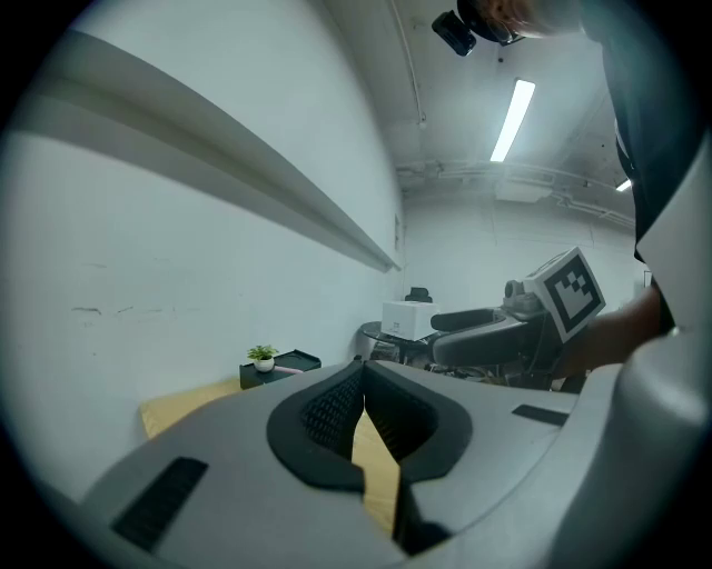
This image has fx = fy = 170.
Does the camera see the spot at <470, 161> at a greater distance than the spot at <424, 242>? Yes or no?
no

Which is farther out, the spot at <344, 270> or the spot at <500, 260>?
the spot at <500, 260>

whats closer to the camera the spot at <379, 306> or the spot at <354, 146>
the spot at <354, 146>

